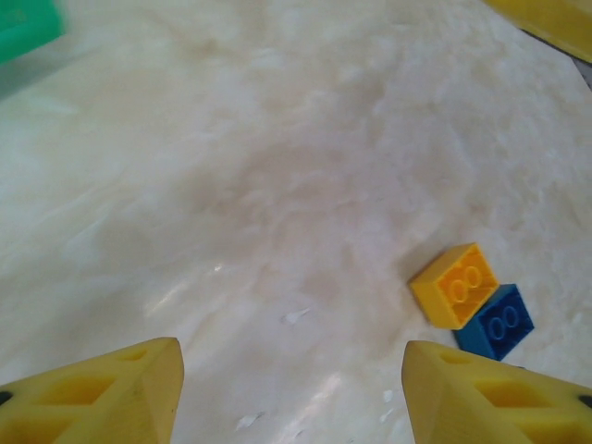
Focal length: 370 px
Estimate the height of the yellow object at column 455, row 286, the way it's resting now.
Around 2.4 centimetres
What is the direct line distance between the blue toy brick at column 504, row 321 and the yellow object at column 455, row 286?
Around 4.3 centimetres
